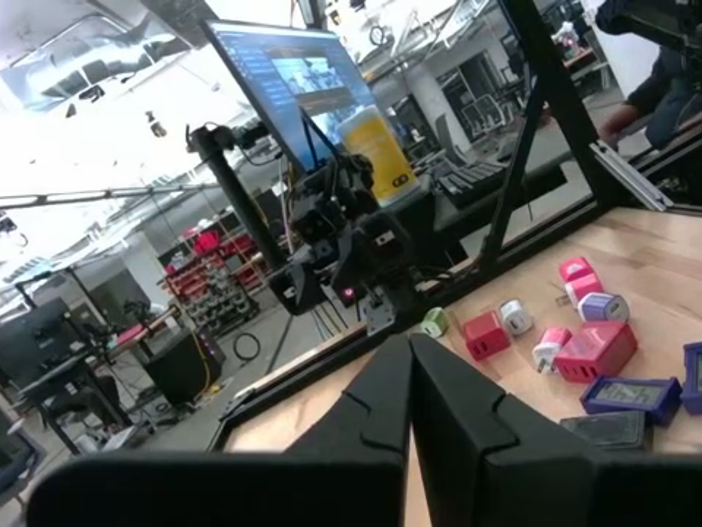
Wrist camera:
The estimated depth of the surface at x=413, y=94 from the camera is 189.1 in.
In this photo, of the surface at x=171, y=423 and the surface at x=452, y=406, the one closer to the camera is the surface at x=452, y=406.
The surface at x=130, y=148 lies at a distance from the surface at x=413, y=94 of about 117.8 in.
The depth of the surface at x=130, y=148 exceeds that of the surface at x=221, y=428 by 167.4 in.
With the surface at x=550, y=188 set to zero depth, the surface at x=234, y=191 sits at 8.8 in.
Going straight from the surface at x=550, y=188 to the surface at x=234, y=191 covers 28.2 in.
